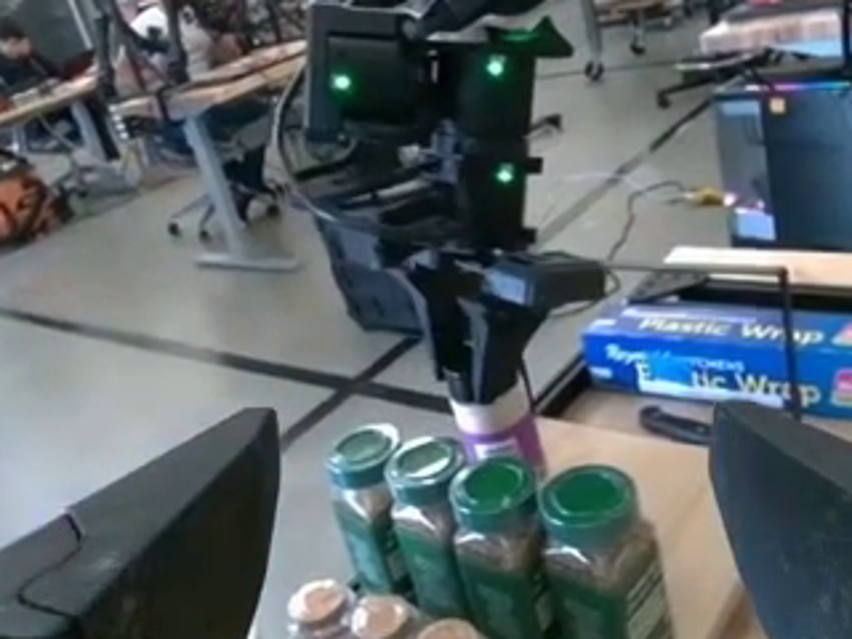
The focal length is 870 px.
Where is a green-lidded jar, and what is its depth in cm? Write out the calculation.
Pixel: (603, 541)
Endpoints: (552, 591), (662, 572)
Size in pixels = √((662 - 552)² + (591 - 572)²) = 112 px
Real size ≈ 5.2 cm
Distance from the camera = focal length × real size / size in pixels = 870 × 5.2 / 112 = 40.4 cm
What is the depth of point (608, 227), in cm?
345.2
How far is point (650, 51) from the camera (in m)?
5.536
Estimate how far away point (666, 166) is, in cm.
395.2
